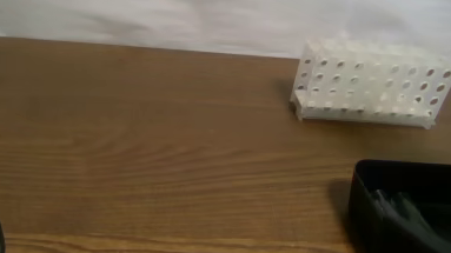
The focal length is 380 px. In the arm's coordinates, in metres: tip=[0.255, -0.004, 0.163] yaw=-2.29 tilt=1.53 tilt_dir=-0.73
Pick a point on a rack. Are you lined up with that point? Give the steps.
Rack: at (371, 86)
Going straight down, the gripper lands: below the picture
Offset right in the picture ~ 0.228 m
Offset up in the picture ~ 0.351 m
Picture right, in the arm's axes = (cos(yaw), sin(yaw)) = (cos(-2.29), sin(-2.29)) = (-0.659, -0.752)
Picture up, in the arm's axes = (-sin(yaw), cos(yaw)) = (0.752, -0.659)
Move = offset right * picture right + offset up * picture up = 0.228 * (-0.659, -0.752) + 0.351 * (0.752, -0.659) = (0.114, -0.403) m
Target = tip + move = (0.255, -0.004) + (0.114, -0.403) = (0.369, -0.407) m
Length of the move = sqrt(0.114**2 + (-0.403)**2) = 0.419 m
Lined up (within 0.02 m)? 0.419 >= 0.02, so no
